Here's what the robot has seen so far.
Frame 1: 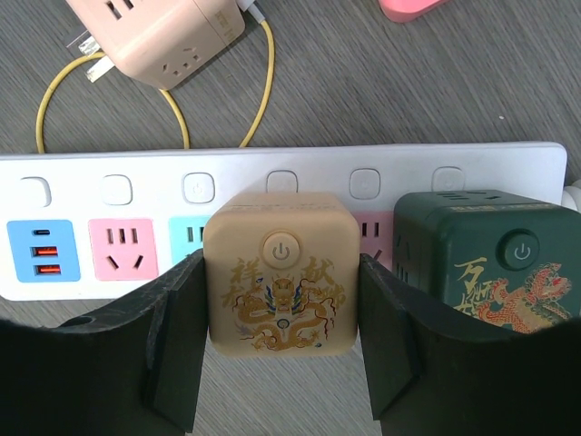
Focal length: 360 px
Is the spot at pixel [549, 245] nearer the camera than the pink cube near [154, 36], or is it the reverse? The spot at pixel [549, 245]
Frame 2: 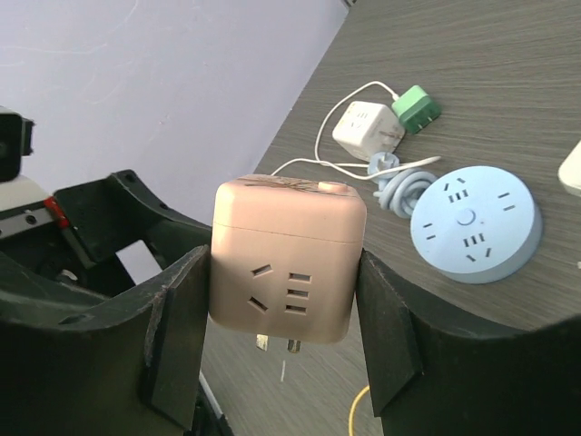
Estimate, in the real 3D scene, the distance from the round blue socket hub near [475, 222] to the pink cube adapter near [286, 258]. 22.5cm
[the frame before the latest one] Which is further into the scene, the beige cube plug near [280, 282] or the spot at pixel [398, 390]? The beige cube plug near [280, 282]
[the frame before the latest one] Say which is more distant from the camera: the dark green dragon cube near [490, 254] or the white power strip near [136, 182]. The white power strip
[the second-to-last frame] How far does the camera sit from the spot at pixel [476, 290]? 12.5cm
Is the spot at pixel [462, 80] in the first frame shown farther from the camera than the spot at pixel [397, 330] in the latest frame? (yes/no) Yes
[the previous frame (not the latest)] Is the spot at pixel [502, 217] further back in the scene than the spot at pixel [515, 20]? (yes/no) No
